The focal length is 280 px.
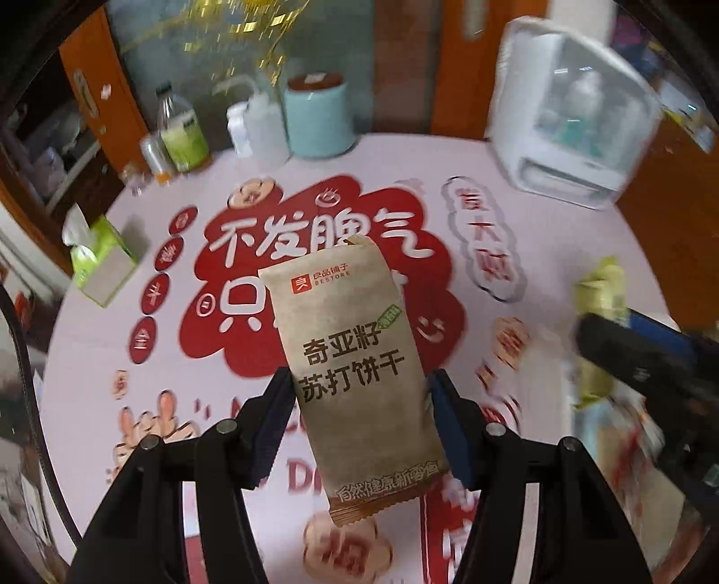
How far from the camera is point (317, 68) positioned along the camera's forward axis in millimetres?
361

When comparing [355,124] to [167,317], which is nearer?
[167,317]

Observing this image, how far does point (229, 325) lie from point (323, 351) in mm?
206

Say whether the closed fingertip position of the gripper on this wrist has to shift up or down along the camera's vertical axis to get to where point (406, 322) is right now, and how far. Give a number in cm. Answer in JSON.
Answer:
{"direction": "up", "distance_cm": 2.7}

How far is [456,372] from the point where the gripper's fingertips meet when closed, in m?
0.156

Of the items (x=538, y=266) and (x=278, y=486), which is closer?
(x=278, y=486)

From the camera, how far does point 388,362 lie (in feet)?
0.368

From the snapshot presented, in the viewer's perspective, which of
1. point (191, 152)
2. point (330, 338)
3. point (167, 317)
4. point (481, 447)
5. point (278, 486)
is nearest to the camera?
point (481, 447)

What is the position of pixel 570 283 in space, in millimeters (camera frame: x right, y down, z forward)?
(289, -29, 293)

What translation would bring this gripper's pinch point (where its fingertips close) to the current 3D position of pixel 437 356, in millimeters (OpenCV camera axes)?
(77, 16, 128)

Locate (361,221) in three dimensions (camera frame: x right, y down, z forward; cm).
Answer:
(0.4, -10.6, 34.2)

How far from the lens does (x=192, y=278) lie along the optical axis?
0.309 metres

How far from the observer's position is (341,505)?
9.3cm

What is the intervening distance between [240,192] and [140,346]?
0.897 ft

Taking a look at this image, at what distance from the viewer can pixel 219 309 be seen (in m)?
0.288

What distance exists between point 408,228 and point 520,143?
226 mm

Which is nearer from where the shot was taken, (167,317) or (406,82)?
(167,317)

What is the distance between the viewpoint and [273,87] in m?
0.372

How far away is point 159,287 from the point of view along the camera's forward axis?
306 millimetres

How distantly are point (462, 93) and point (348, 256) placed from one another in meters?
0.489

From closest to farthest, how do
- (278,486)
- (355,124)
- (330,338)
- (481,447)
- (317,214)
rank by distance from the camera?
(481,447) → (330,338) → (278,486) → (317,214) → (355,124)

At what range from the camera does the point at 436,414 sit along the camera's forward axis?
100 mm

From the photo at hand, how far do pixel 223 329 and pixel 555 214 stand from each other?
510 mm

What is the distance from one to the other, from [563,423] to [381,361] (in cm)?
25.3

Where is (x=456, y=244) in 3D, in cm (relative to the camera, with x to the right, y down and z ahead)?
(12.2, -7.5, 32.1)

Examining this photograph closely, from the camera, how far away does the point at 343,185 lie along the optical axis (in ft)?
1.237

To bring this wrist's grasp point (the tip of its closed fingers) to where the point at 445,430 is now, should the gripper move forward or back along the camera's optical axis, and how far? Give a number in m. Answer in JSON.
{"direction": "back", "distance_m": 0.042}
